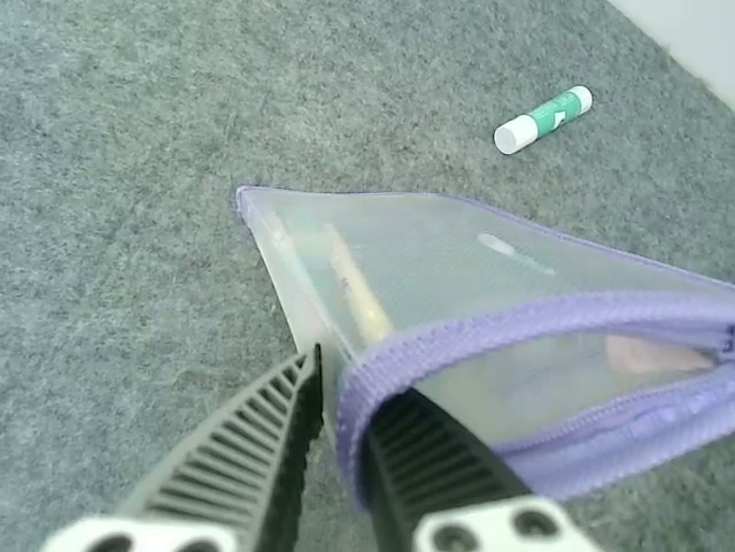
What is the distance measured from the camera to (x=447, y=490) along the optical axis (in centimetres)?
8.8

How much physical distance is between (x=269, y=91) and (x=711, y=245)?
1.221 ft

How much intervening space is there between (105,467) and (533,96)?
1.194 ft

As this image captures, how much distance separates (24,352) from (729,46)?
54.3cm

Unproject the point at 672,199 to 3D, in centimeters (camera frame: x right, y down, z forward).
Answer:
(24.8, -6.3, 42.2)

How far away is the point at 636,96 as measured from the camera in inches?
16.91

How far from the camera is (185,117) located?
290 mm

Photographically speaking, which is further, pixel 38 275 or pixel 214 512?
pixel 38 275

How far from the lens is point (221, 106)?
0.979 feet

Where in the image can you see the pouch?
[459,289]

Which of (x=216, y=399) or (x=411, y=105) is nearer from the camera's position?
(x=216, y=399)

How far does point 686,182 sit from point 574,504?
27.7 centimetres

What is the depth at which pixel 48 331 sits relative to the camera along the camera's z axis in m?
0.25

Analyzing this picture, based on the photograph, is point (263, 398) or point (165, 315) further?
point (165, 315)

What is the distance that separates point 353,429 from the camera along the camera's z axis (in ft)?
0.36

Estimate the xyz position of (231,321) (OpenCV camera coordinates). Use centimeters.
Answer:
(-7.2, 2.4, 27.9)

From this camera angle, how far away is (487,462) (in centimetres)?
9.3

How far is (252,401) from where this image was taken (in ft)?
0.37
